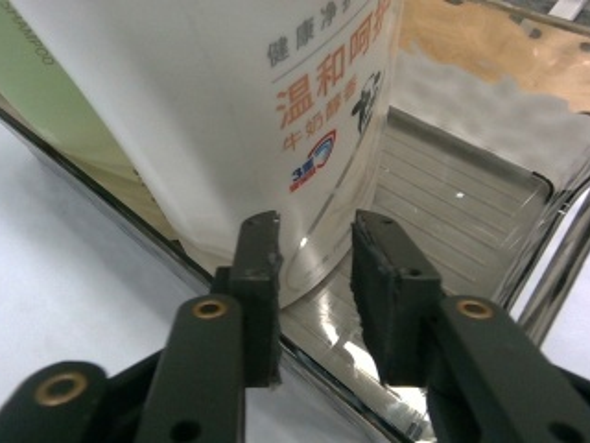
In terms of distance to the camera, which is greater: the green bottle at 2,71 or the ribbed rack floor at 454,194?
Options: the green bottle | the ribbed rack floor
the ribbed rack floor

The spot at pixel 555,72 vs the white bottle at 205,119, which is nearer the lens?
Options: the white bottle at 205,119 | the spot at pixel 555,72
the white bottle at 205,119

Find the depth of the spot at pixel 480,19.
Options: 5.6 cm | 16.6 cm | 9.6 cm
16.6 cm

Which sits further from the lens, the spot at pixel 133,285 or the spot at pixel 290,386?
Options: the spot at pixel 133,285 | the spot at pixel 290,386
the spot at pixel 133,285

How far away from the viewer does the spot at pixel 201,200 sit?
Options: 17.2 cm | 9.0 cm | 62.3 cm | 32.7 cm
9.0 cm

Find the depth of the spot at pixel 502,200.
Options: 33.6 cm | 11.8 cm | 56.8 cm | 19.9 cm
19.9 cm

Depth reading at the spot at pixel 480,170?
Options: 20.7 cm | 13.0 cm
20.7 cm

